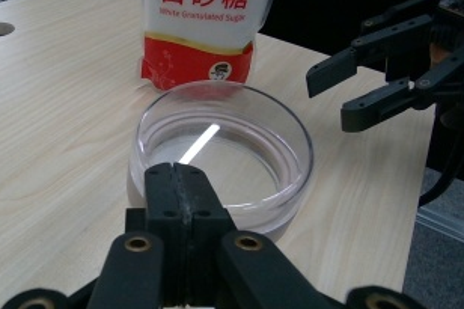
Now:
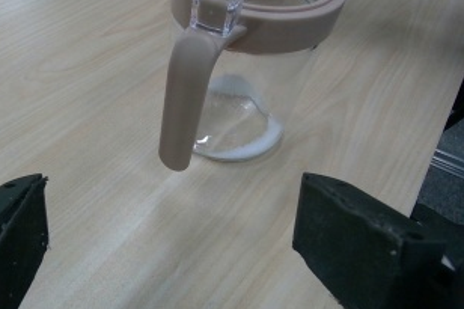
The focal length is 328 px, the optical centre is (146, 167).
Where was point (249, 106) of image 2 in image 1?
hidden
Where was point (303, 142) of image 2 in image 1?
hidden
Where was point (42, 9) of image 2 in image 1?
[6, 115]
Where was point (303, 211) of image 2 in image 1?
on the gripper
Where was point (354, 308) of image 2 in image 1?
on the gripper
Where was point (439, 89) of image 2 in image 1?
[398, 212]
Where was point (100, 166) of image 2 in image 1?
out of view
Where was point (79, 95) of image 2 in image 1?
[38, 231]
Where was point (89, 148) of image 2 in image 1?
hidden
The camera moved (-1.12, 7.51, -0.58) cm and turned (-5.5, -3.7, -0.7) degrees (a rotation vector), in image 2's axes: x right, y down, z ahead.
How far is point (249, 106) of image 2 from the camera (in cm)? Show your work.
In image 1: hidden, so can't triangulate
Depth ≈ 17.6 cm
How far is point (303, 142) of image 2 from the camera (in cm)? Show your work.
In image 1: hidden, so can't triangulate
Depth ≈ 21.7 cm
